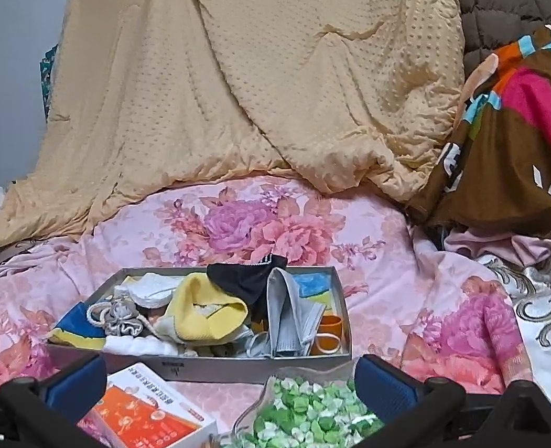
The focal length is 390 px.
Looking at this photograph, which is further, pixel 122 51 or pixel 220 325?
pixel 122 51

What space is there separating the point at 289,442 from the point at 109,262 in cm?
51.6

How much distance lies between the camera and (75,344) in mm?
396

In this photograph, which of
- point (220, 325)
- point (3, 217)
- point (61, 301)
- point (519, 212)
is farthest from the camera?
point (3, 217)

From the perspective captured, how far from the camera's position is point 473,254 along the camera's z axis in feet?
1.795

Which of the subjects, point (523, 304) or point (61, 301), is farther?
point (61, 301)

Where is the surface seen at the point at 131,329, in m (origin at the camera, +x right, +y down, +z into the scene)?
(-0.153, 0.112, 0.386)

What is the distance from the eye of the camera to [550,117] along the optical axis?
0.439m

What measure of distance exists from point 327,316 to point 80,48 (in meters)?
1.181

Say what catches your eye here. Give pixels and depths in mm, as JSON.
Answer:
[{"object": "grey mask", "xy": [292, 319], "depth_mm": 391}, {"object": "yellow sock", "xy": [208, 313], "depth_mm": 396}, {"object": "shallow grey tray", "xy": [205, 367], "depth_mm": 379}]

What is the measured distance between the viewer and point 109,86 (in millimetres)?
1051

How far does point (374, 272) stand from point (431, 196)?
159 mm

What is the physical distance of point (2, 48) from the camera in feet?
3.844

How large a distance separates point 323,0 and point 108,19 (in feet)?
2.271

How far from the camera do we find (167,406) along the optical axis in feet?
1.012

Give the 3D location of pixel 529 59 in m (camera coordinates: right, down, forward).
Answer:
(0.428, -0.282, 0.504)

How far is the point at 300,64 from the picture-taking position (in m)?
0.983

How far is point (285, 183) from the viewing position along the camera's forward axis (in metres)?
0.787
